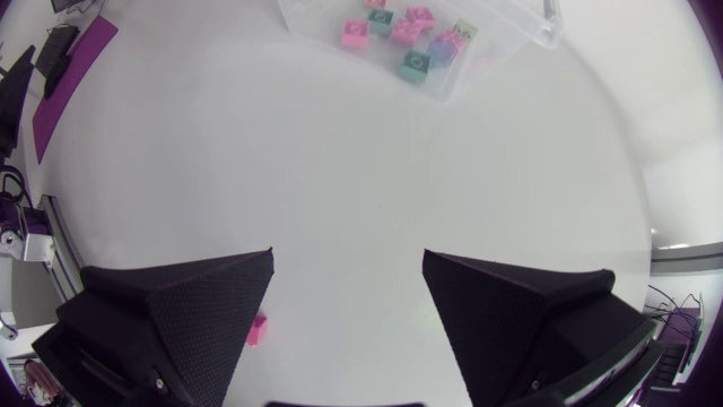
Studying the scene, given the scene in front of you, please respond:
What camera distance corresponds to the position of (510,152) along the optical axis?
0.28 m

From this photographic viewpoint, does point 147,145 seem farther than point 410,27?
Yes

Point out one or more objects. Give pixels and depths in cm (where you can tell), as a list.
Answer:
- container (514,40): 13.4 cm
- red brick (258,329)

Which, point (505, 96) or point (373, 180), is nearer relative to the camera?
point (373, 180)

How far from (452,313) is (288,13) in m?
0.32

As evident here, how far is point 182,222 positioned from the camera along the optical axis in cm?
23.9

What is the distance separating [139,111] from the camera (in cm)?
25.7

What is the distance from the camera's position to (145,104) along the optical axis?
0.851 feet

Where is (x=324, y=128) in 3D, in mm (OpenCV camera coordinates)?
(-28, -66, 267)

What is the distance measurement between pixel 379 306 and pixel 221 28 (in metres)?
0.42

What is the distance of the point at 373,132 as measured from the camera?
26.9 centimetres

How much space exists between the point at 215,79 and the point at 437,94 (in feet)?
0.90

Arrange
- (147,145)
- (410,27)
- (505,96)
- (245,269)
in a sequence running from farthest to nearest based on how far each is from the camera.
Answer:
(505,96)
(147,145)
(410,27)
(245,269)

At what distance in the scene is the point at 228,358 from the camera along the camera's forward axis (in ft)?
0.23

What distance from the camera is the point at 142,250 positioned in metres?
0.23

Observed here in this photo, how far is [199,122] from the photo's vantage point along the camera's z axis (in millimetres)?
259

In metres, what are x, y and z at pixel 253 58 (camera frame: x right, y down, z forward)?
(-0.123, -0.167, 0.278)

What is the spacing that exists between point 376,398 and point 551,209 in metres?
0.33
